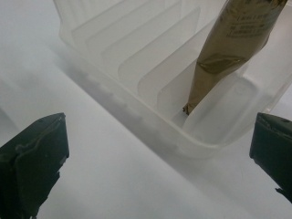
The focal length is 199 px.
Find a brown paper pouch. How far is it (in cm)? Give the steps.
Pixel: (227, 45)
Edges: (205, 40), (245, 61)
Apparent size = sqrt((245 - 205)^2 + (61 - 40)^2) = 45 px
Physical size: about 3.3 cm
Depth = focal length * physical size / apparent size = 199 * 3.3 / 45 = 14.6 cm
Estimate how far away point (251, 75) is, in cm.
24.5
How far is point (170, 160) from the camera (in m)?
0.198
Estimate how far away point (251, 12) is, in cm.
11.5
